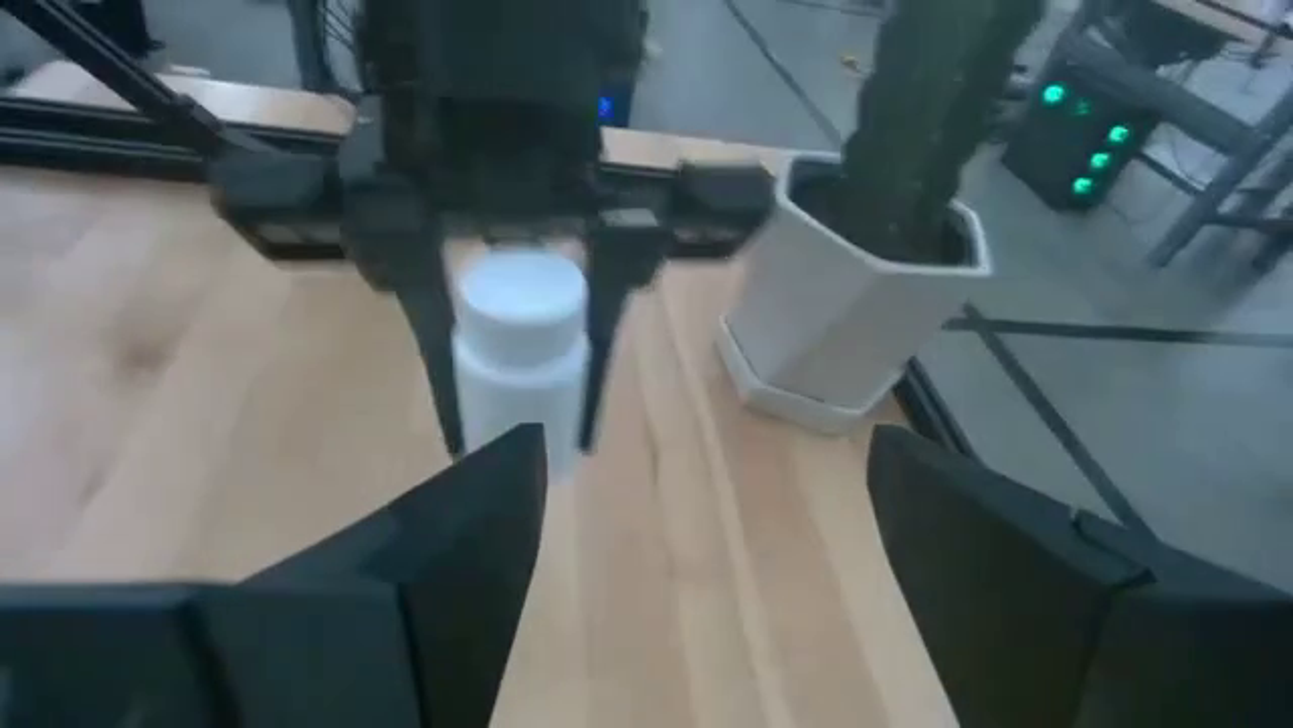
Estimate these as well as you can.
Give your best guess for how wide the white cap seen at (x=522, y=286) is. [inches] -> 1.4 inches
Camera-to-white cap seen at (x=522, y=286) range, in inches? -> 7.4 inches
